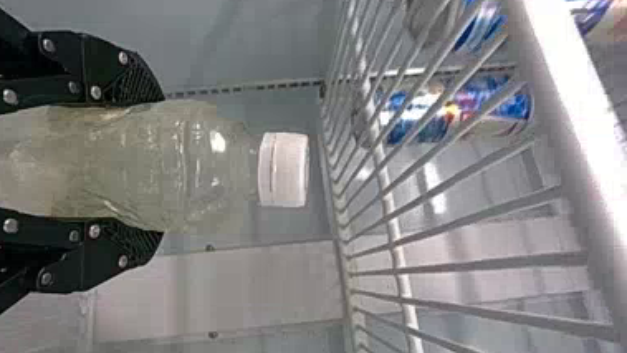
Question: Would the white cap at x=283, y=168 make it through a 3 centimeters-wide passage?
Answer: yes

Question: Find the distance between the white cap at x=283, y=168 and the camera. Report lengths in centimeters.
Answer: 13.8 centimeters

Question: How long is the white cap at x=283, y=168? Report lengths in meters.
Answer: 0.029 meters

